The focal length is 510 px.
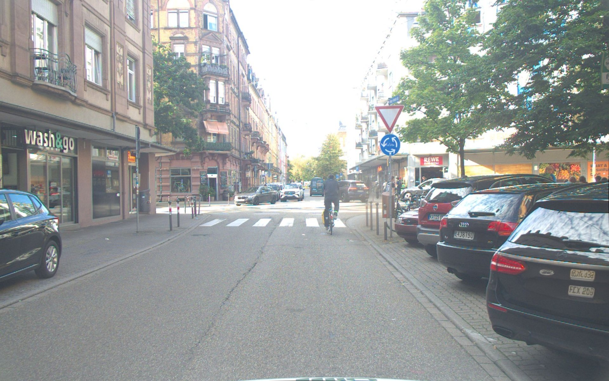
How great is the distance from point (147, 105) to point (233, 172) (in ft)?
98.4

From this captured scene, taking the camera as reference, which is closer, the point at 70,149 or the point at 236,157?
the point at 70,149

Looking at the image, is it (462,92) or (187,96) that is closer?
(462,92)

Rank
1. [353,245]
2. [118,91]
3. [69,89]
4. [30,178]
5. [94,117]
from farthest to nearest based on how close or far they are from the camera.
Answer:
1. [118,91]
2. [94,117]
3. [69,89]
4. [30,178]
5. [353,245]

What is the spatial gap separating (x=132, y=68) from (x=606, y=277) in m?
24.1

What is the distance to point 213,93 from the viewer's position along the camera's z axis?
48090mm

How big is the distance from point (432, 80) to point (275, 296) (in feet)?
49.9

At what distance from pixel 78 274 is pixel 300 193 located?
3990cm

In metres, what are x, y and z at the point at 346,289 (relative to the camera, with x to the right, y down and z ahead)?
(0.56, 1.45, 7.65)

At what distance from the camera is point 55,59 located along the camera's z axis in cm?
1672

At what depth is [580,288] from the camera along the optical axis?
3594 mm

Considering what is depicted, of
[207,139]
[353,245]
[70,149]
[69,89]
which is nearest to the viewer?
[353,245]

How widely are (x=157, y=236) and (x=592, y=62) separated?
13037 millimetres

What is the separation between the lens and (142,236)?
49.9 feet

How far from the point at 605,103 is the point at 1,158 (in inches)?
620

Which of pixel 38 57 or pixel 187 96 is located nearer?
pixel 38 57

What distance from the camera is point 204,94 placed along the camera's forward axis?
158ft

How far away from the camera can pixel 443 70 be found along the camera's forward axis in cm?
2010

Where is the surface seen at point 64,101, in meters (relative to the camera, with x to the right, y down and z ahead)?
(-8.10, -2.70, 16.93)

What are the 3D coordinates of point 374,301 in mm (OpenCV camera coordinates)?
(858, 1439, 6799)

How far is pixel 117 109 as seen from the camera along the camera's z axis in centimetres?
2119

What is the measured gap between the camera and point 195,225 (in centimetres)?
1951

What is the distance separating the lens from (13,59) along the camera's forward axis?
45.5 ft
